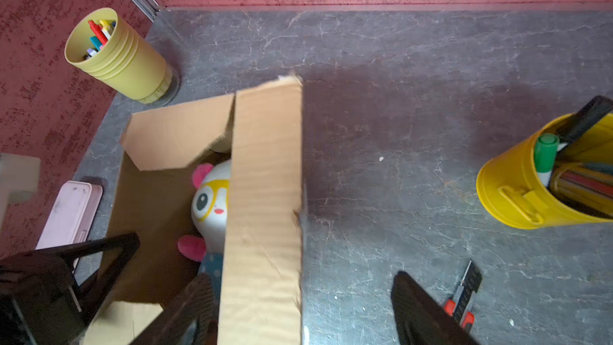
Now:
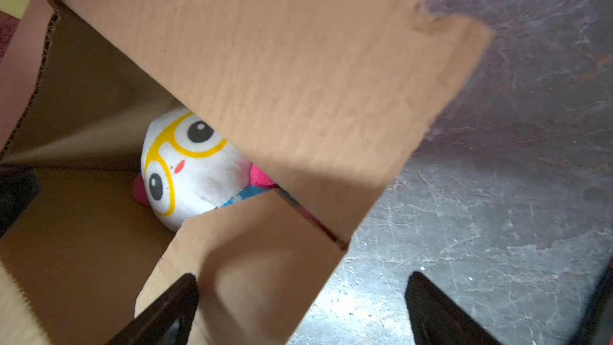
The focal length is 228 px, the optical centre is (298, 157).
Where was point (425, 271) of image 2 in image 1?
[337, 299]
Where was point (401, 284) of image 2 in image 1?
[321, 307]
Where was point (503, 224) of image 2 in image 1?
[386, 274]
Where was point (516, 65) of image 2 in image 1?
[403, 176]
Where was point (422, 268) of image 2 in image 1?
[335, 297]
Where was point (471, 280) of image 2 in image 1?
[363, 309]
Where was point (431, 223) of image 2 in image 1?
[345, 267]
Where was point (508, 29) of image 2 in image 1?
[401, 154]
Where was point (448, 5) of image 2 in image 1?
[371, 132]
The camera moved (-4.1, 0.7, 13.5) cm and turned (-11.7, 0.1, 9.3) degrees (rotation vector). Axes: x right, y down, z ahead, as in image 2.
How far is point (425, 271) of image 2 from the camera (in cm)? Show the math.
Same point in image 1: (337, 299)
Lens distortion: small, but non-square pixels can throw off triangulation
Depth by eye ≈ 21.1 cm
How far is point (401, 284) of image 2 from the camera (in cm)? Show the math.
Same point in image 1: (321, 307)
Lens distortion: small, but non-square pixels can throw off triangulation
Depth by eye ≈ 21.6 cm
